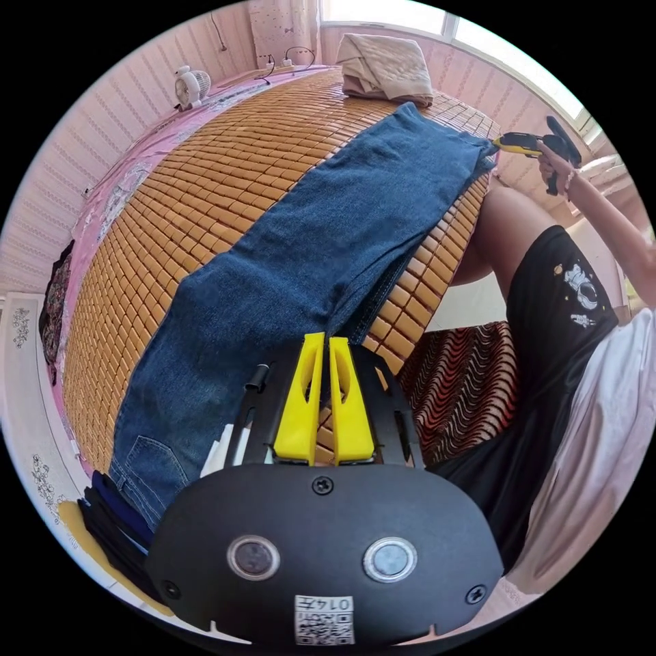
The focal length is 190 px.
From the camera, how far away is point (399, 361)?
20.6cm

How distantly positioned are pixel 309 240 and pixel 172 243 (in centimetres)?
24.5

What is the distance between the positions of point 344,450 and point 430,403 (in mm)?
374

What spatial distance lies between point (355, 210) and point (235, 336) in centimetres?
20.7

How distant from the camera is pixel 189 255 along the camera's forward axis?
230 millimetres

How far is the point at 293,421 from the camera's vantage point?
7.0cm

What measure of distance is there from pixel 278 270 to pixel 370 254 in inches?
4.12

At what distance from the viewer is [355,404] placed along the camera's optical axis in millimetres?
77

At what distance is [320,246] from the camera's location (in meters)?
0.207

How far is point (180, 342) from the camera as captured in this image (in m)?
0.202

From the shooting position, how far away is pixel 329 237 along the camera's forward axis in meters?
0.206

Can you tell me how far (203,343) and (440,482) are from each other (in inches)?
9.59

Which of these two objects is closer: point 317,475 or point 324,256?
point 317,475

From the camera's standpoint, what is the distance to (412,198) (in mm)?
211

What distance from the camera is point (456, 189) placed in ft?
0.707

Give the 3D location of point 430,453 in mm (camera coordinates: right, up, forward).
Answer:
(188, -222, 290)

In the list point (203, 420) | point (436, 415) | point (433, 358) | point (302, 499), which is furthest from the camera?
point (433, 358)

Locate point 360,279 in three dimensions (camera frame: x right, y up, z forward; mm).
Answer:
(31, 57, 193)

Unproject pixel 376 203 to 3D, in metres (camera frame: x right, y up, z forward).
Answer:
(0.059, 0.167, 0.210)

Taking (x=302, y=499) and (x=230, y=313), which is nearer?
(x=302, y=499)

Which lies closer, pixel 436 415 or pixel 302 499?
pixel 302 499

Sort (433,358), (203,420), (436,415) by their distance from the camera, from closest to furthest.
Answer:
(203,420), (436,415), (433,358)

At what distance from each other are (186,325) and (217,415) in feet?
0.383
